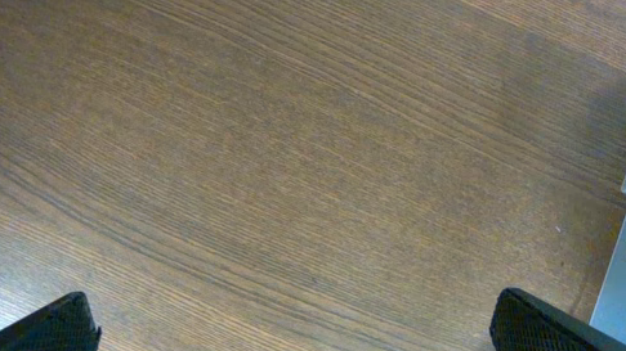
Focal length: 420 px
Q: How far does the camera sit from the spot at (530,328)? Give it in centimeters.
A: 8.4 cm
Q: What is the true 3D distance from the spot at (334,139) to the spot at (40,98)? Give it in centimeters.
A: 21.6 cm
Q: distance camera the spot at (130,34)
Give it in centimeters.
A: 30.4 cm
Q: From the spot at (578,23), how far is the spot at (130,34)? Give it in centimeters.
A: 34.2 cm
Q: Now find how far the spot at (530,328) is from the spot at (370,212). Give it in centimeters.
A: 21.7 cm
